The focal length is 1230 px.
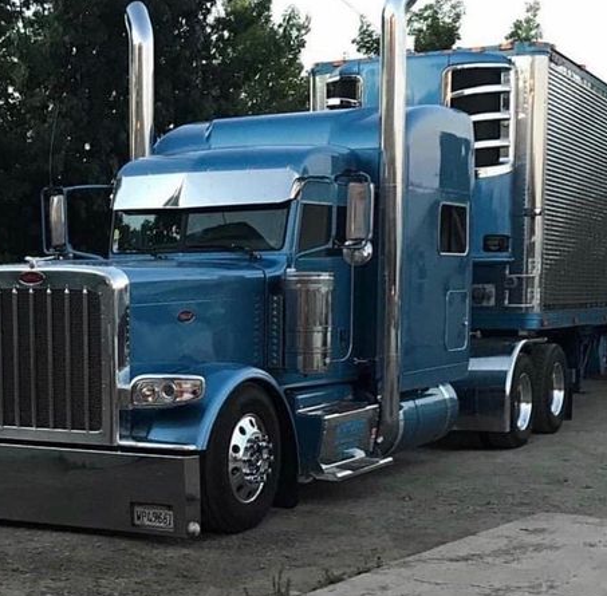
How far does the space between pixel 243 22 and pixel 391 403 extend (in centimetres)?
1498

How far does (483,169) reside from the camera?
42.2 ft

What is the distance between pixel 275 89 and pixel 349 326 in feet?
62.7

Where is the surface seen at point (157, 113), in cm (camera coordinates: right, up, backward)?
(-251, 317, -2123)

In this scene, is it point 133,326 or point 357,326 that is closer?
point 133,326

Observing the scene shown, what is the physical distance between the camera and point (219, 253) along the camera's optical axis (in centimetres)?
939

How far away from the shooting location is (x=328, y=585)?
667cm

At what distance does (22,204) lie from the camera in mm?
20765

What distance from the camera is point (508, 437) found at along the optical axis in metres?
12.8

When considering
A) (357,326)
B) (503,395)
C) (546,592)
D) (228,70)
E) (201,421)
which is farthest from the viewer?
(228,70)

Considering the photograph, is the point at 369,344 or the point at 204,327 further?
the point at 369,344

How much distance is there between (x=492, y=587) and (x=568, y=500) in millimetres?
3332

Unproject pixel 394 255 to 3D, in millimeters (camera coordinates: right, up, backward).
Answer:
(725, 340, -9854)

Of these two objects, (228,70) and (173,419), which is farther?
(228,70)

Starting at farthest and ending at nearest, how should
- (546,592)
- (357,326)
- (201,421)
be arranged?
(357,326) → (201,421) → (546,592)

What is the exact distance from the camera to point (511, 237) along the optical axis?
13026 mm

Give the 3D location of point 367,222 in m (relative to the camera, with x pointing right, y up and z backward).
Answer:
(0.48, 0.55, -9.16)

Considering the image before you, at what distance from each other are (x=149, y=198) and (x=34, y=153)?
10.7 m

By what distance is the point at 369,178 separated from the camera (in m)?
9.77

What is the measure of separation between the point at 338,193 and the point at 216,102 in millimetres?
12987

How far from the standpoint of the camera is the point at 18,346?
820 cm

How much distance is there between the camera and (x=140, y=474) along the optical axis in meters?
7.82

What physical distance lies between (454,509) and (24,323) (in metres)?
3.60
